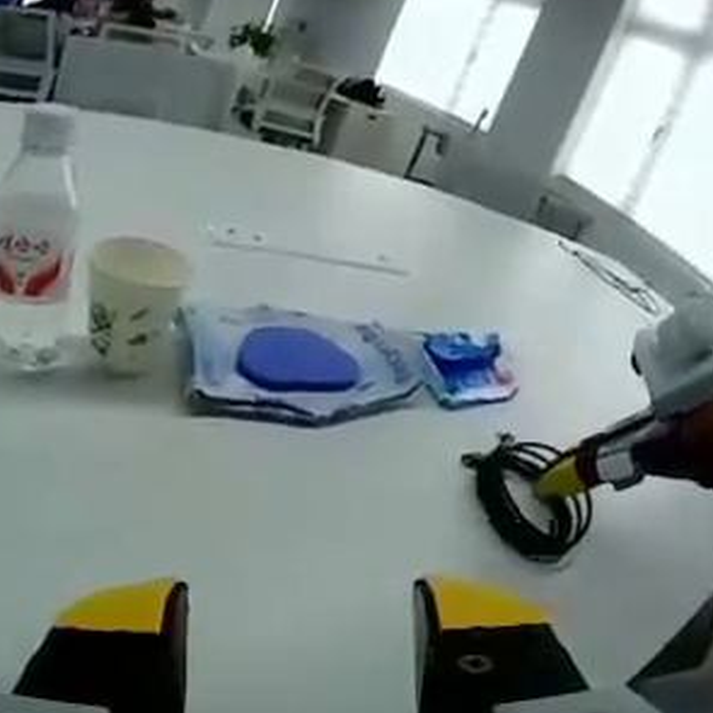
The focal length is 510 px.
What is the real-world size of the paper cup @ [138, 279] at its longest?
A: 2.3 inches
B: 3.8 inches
B
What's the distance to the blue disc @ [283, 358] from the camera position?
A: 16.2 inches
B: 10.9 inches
A
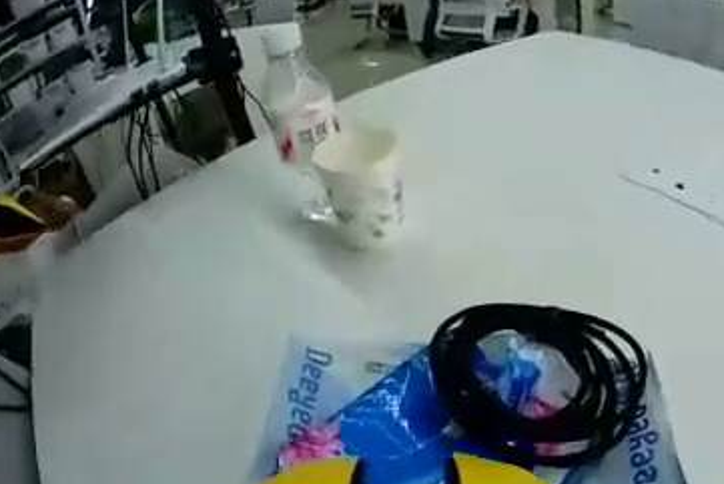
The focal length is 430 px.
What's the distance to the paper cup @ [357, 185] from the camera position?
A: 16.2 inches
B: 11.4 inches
B
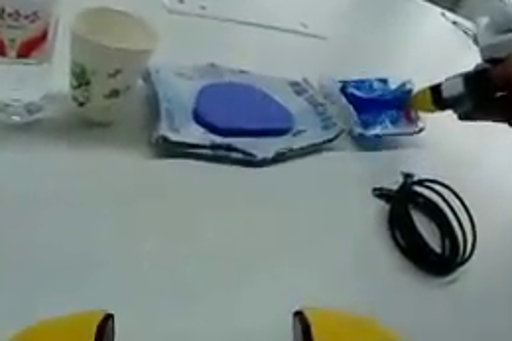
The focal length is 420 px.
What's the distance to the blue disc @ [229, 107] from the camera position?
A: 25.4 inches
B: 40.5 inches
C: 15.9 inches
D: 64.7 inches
C
